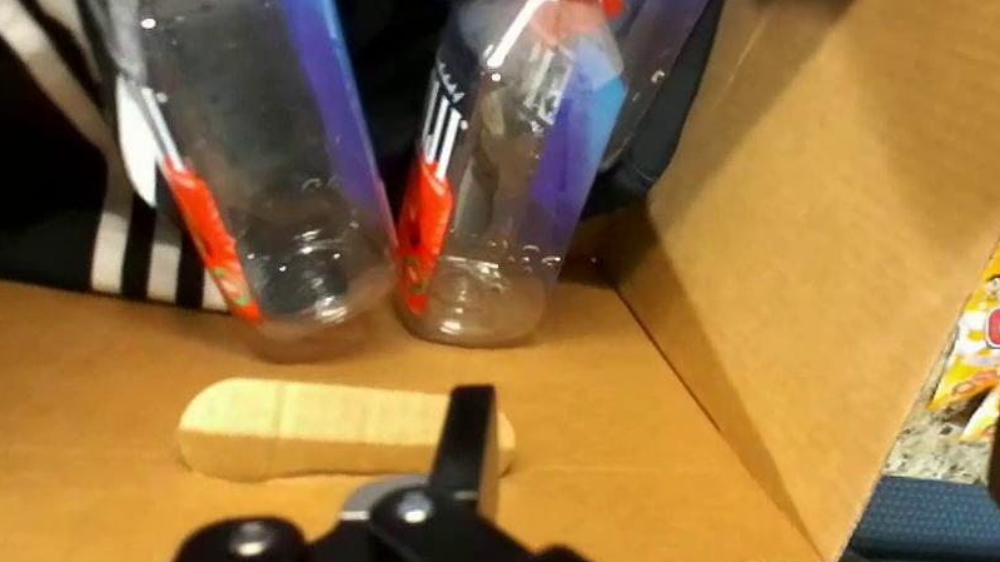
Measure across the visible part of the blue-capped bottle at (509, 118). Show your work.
Actual size ≈ 6.8 cm
Opposite edges: (429, 99), (606, 143)
Apparent size = √((606 - 429)² + (143 - 99)²) = 182 px
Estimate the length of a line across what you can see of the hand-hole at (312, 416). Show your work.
Actual size ≈ 2.9 cm
Opposite edges: (312, 383), (312, 475)
Apparent size = 475 - 383 = 92 px
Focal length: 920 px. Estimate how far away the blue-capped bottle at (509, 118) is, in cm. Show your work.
Distance from the camera = focal length × actual size / apparent size = 920 × 6.8 / 182 = 34.4 cm
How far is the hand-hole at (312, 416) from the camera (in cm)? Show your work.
Distance from the camera = focal length × actual size / apparent size = 920 × 2.9 / 92 = 29.0 cm
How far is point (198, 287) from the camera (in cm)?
36.1
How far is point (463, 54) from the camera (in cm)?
32.2
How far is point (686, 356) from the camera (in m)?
0.43
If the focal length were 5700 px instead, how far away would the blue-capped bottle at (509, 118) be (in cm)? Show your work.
Distance from the camera = focal length × actual size / apparent size = 5700 × 6.8 / 182 = 213.0 cm
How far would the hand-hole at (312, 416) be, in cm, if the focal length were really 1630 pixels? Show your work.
Distance from the camera = focal length × actual size / apparent size = 1630 × 2.9 / 92 = 51.4 cm
